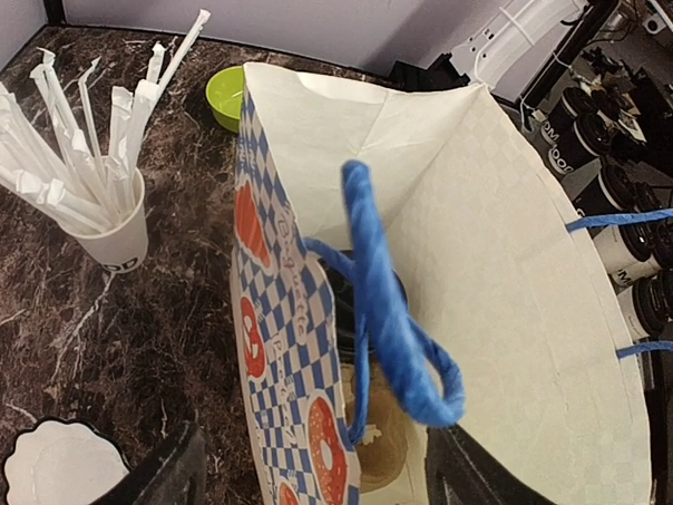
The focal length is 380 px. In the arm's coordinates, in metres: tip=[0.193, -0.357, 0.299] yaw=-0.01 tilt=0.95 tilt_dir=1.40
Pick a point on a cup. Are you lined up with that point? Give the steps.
Cup: at (119, 249)
Where the gripper would land if lowered vertically: (250, 437)
Gap right in the image ≈ -0.134 m
Gap up in the image ≈ 0.155 m
Image right, in the arm's axes = (cos(yaw), sin(yaw)) = (cos(-0.01), sin(-0.01)) = (1.000, -0.010)
Image up, in the arm's axes = (-sin(yaw), cos(yaw)) = (0.010, 1.000)
Move = gap right * image right + gap up * image up = -0.134 * (1.000, -0.010) + 0.155 * (0.010, 1.000) = (-0.132, 0.156) m
Goal = tip + move = (0.193, -0.357) + (-0.132, 0.156) = (0.061, -0.201) m
Length of the move = sqrt((-0.132)^2 + 0.156^2) = 0.204 m
Lined up (within 0.02 m)? 0.204 >= 0.02, so no
